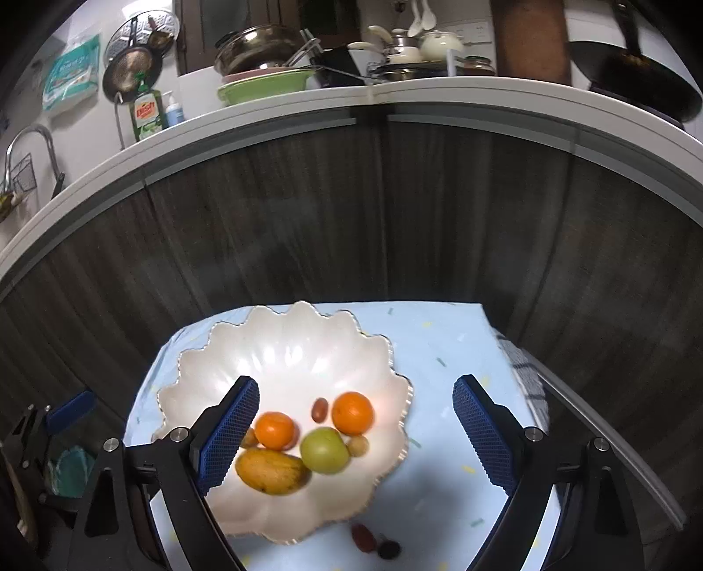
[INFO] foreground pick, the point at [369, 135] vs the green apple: The green apple
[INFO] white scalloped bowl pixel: [272, 351]
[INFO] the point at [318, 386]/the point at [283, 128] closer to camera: The point at [318, 386]
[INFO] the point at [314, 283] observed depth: 24 in
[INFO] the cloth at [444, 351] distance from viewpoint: 14 in
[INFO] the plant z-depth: No plant in this image
